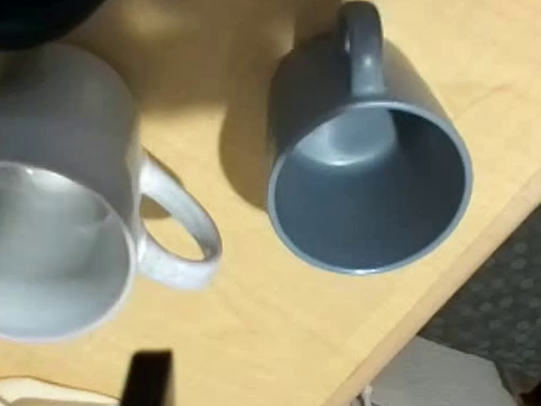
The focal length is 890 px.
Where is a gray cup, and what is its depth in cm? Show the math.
Pixel: (369, 169)
Edges: (284, 57), (417, 257)
Size in pixels = sqrt((417 - 284)^2 + (257 - 57)^2) = 240 px
True size: about 11.4 cm
Distance = focal length * true size / size in pixels = 890 * 11.4 / 240 = 42.3 cm
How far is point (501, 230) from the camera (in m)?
0.516
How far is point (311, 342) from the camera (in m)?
0.561
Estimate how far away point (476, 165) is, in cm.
48.3
